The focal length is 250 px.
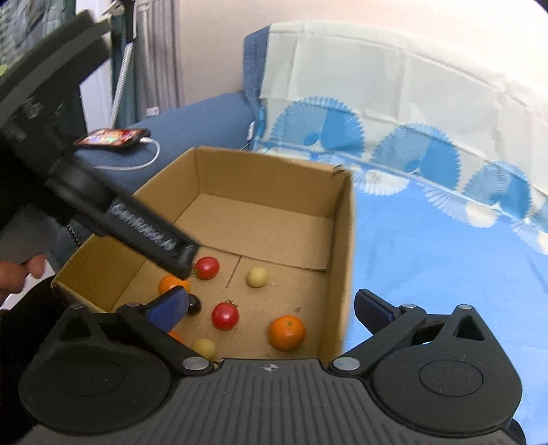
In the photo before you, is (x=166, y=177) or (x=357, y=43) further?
(x=357, y=43)

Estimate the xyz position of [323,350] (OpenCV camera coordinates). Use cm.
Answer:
(5.1, 11.9, 22.9)

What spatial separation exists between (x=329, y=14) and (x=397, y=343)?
37.64 inches

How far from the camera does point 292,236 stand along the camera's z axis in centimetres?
41.8

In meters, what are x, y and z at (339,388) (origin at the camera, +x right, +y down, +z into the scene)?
(0.015, 0.036, 0.048)

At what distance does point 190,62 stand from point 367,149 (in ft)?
2.764

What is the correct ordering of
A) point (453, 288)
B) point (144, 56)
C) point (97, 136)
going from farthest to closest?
point (144, 56), point (97, 136), point (453, 288)

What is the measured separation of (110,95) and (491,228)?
1.438 metres

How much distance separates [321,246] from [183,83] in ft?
3.373

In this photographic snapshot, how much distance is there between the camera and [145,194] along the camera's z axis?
13.21 inches

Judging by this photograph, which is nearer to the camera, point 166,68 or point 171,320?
point 171,320

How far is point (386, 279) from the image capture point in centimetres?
38.5

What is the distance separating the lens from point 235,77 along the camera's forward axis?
0.895 meters

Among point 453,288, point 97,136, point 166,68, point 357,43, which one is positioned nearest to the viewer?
point 453,288

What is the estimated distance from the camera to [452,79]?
1.563 ft

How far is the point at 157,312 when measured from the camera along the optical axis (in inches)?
3.88

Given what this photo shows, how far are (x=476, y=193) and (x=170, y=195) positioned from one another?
31.02 inches

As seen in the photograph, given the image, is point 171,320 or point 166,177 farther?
point 166,177

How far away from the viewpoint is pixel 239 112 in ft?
2.153

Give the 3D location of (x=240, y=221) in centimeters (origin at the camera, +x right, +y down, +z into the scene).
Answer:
(-5.4, -1.3, 44.2)

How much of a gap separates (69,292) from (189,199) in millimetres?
302

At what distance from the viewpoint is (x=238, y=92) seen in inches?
29.60

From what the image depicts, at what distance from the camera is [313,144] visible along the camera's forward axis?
711 mm
